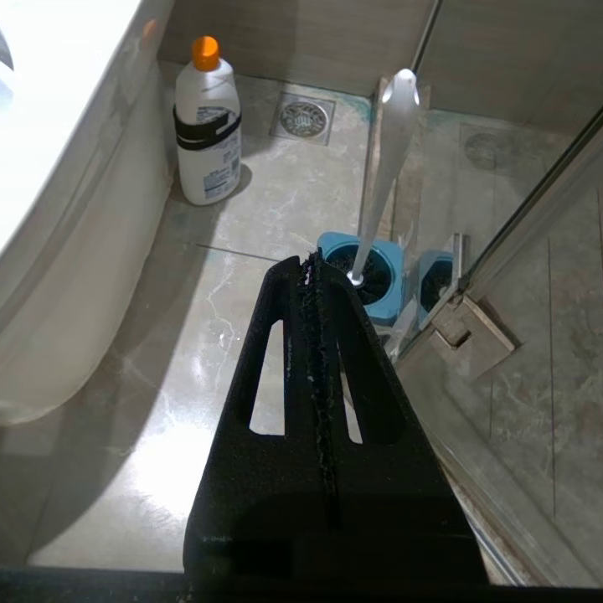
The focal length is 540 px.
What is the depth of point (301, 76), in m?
0.899
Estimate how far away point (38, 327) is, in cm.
51.9
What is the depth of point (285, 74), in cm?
90.1
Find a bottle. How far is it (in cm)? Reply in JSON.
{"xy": [205, 126], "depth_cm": 66.0}
